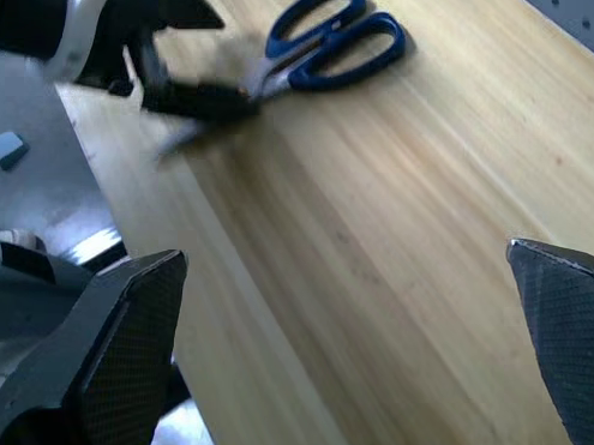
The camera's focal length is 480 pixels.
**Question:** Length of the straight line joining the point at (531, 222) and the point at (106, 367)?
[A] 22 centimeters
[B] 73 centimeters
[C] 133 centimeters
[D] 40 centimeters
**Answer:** [A] 22 centimeters

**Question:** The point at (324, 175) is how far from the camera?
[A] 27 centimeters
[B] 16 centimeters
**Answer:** [A] 27 centimeters

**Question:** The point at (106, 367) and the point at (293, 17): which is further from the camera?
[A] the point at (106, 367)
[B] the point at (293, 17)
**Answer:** [B] the point at (293, 17)

